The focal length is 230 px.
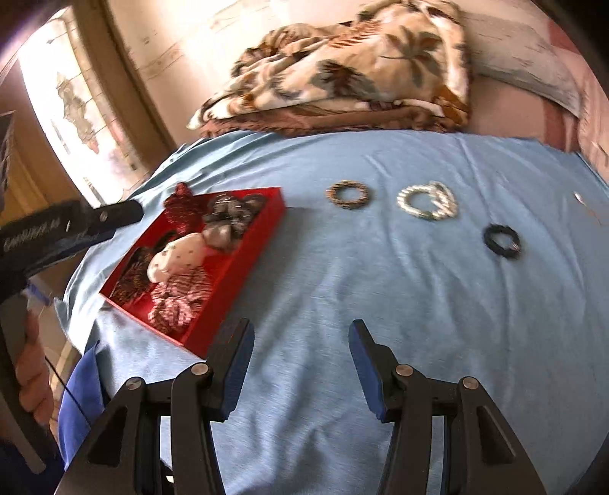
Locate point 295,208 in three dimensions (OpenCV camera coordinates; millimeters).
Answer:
(-7, -77, 326)

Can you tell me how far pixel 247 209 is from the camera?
268mm

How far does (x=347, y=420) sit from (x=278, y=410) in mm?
54

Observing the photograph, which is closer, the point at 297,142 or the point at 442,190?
the point at 442,190

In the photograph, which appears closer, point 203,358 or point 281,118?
point 203,358

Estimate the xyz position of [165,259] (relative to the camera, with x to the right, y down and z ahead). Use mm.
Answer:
(-143, -3, 220)

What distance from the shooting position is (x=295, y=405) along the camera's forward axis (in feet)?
0.508

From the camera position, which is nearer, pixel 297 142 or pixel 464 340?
pixel 464 340

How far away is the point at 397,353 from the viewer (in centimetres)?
16.3

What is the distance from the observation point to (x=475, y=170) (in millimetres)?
278

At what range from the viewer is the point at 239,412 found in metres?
0.159

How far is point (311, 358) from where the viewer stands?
18.0 centimetres

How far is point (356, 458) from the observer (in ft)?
0.381

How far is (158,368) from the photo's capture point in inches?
7.97

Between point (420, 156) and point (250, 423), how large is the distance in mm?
440

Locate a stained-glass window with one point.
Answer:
(72, 103)

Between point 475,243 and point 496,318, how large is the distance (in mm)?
92

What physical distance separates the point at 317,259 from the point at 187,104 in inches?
47.53
